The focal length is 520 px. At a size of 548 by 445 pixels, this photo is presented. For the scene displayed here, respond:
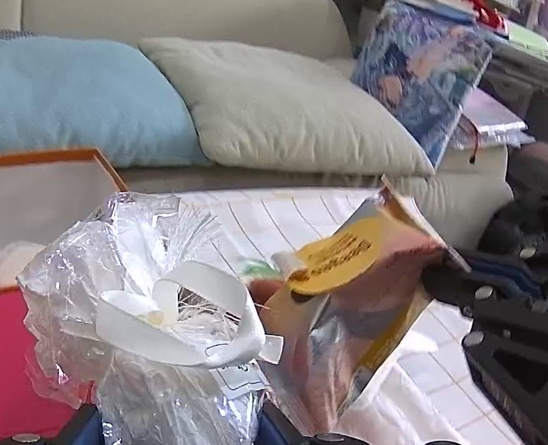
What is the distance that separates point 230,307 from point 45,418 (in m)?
0.14

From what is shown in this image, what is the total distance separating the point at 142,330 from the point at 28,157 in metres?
0.40

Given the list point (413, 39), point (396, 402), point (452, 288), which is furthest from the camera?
point (413, 39)

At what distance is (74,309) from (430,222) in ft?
3.23

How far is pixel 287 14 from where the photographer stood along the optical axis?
58.41 inches

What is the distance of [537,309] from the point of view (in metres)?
0.17

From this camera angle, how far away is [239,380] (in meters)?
0.13

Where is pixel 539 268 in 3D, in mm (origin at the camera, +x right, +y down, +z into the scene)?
(109, 15, 191)

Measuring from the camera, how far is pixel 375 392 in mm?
399

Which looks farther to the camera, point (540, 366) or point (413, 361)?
point (413, 361)

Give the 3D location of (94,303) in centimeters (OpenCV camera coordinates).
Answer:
(-5.0, 2.2, 13.7)

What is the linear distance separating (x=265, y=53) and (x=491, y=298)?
0.94m

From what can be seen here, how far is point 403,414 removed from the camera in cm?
38.9

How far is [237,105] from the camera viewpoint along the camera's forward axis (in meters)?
0.77

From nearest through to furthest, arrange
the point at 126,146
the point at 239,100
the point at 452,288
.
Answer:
the point at 452,288
the point at 126,146
the point at 239,100

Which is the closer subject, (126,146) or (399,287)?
(399,287)

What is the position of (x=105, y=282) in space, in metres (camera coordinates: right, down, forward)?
(-0.048, 0.017, 0.141)

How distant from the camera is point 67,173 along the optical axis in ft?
1.61

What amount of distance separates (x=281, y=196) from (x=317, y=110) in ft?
0.62

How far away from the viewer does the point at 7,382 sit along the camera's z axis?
22.4 centimetres

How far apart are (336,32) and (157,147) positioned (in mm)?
1075

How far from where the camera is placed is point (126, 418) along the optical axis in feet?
0.40

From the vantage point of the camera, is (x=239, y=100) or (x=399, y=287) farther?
(x=239, y=100)
